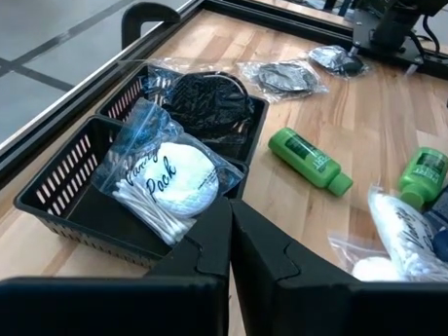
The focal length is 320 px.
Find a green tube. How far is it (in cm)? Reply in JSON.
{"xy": [308, 160], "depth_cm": 35.2}
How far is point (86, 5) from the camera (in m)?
2.903
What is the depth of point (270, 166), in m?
0.371
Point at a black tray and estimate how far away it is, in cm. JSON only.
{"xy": [83, 214], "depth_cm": 29.1}
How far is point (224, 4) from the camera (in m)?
0.670
